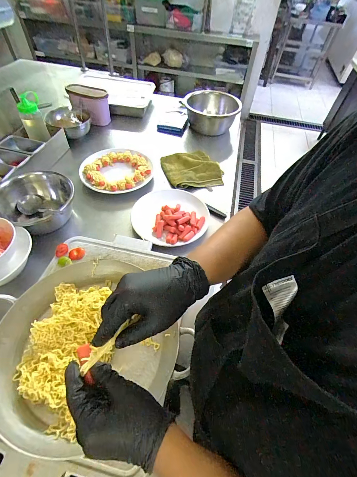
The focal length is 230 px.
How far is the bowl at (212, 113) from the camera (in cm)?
106.4
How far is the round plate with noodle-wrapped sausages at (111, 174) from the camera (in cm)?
83.7
